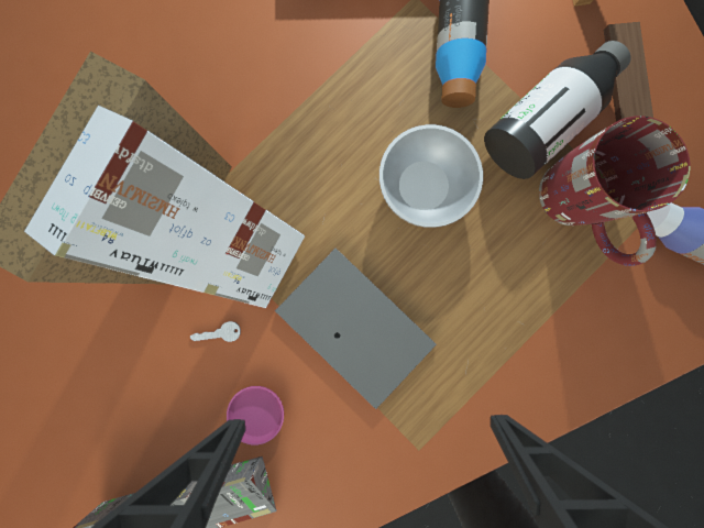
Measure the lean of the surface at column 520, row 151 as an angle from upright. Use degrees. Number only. 1
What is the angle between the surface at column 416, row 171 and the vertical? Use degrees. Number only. 89
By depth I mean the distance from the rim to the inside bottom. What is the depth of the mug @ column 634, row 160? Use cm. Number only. 8.6
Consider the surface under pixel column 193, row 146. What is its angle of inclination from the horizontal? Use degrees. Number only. 90
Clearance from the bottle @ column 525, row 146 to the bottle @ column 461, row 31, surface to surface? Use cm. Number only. 2.8
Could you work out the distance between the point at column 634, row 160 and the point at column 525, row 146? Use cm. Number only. 9.9
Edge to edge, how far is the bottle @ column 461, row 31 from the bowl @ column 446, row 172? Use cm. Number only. 3.3
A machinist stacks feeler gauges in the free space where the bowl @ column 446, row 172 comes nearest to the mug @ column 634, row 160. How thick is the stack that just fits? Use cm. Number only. 6.4
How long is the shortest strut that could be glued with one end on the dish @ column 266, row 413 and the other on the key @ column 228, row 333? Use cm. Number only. 4.4
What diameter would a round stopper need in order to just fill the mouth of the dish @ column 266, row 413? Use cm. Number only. 4.9
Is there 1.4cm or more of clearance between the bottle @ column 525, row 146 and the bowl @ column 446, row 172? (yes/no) Yes.
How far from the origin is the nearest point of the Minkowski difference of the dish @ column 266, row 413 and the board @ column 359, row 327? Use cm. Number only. 5.3
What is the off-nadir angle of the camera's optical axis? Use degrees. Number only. 3
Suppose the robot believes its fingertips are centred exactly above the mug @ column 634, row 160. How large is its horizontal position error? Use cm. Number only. 24.9
